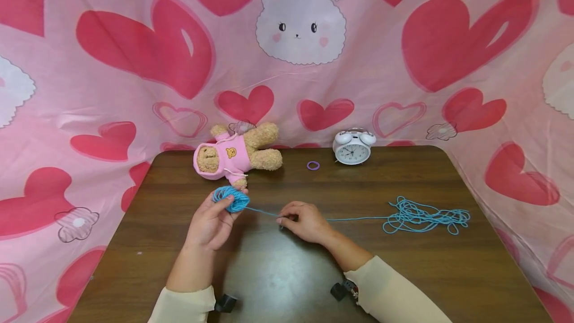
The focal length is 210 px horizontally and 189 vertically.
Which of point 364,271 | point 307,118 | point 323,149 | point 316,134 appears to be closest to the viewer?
point 364,271

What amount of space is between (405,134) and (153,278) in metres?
0.824

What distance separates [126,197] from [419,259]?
789 millimetres

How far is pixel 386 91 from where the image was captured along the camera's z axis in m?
0.524

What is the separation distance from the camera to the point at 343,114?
0.581 m

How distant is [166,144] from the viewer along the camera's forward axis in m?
0.720

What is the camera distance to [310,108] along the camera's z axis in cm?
55.0

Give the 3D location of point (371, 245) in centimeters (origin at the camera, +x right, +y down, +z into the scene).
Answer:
(20.6, 23.2, 51.2)

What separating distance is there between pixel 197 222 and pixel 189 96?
339 mm

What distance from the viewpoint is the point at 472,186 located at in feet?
1.942

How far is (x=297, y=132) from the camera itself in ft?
2.095

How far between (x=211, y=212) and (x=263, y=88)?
352 mm

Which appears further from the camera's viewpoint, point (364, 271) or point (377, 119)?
point (377, 119)

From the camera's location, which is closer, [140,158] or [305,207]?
[305,207]

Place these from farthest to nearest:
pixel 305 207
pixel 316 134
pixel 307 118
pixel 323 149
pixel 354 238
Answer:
pixel 323 149 → pixel 316 134 → pixel 307 118 → pixel 354 238 → pixel 305 207

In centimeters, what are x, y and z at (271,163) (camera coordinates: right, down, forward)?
(-4.4, 0.7, 56.7)

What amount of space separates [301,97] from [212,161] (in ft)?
1.037

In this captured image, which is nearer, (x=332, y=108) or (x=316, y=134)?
(x=332, y=108)

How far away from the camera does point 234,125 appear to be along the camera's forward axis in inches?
25.63

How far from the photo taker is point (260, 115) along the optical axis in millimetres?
621

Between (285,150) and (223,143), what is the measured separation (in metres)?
0.225

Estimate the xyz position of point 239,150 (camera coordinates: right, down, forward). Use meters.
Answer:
(-0.145, -0.034, 0.625)

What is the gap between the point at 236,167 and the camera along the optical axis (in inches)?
24.65
